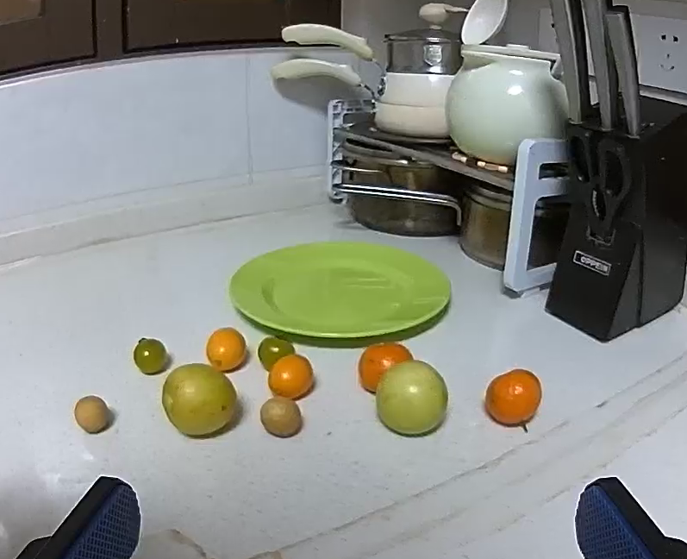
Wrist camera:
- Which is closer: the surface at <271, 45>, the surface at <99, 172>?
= surface at <99, 172>
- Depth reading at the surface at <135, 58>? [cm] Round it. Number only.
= 69
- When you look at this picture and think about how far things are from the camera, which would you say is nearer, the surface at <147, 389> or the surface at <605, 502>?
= surface at <605, 502>
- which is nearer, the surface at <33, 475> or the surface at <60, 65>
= surface at <33, 475>
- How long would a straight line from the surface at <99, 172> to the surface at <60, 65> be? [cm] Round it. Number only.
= 18
